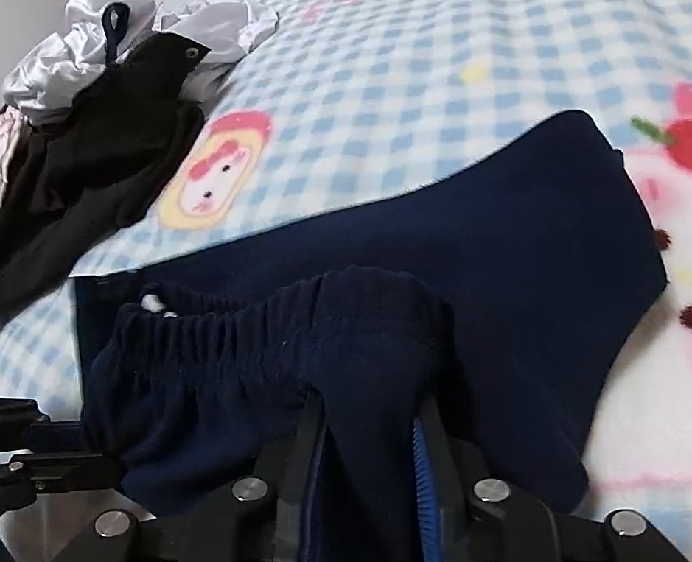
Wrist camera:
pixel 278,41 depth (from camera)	42.5 cm
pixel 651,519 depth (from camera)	9.2 cm
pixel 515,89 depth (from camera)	22.1 cm
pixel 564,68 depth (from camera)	21.4 cm
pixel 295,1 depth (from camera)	49.3 cm
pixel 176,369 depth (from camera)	15.0 cm
